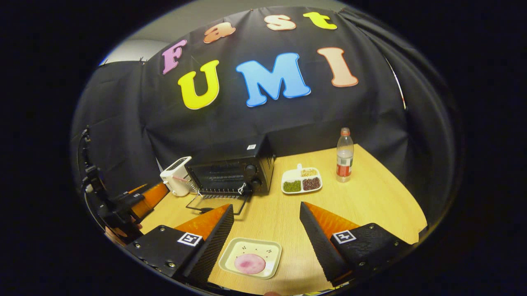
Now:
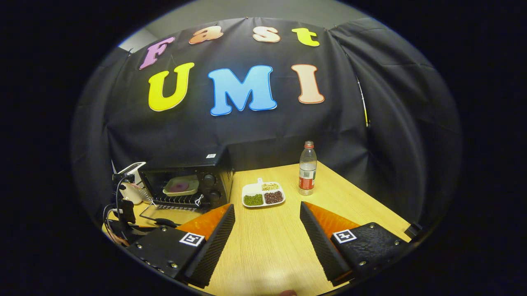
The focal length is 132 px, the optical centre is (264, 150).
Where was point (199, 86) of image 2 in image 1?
[230, 81]
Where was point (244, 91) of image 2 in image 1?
[275, 80]
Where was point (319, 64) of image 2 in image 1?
[344, 46]
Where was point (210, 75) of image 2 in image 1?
[237, 69]
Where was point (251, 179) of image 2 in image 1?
[291, 164]
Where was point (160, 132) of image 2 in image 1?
[200, 128]
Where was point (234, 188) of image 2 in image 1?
[275, 175]
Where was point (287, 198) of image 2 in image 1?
[324, 185]
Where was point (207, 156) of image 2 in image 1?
[248, 147]
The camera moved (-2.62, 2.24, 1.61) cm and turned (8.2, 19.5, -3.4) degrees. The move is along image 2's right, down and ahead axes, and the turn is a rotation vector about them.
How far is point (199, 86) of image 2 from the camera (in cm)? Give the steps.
Same point in image 1: (230, 81)
Lens distortion: too large to triangulate
Depth by eye ≈ 56.1 cm
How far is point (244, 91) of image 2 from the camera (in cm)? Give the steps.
Same point in image 1: (275, 80)
Lens distortion: too large to triangulate
Depth by eye ≈ 60.0 cm
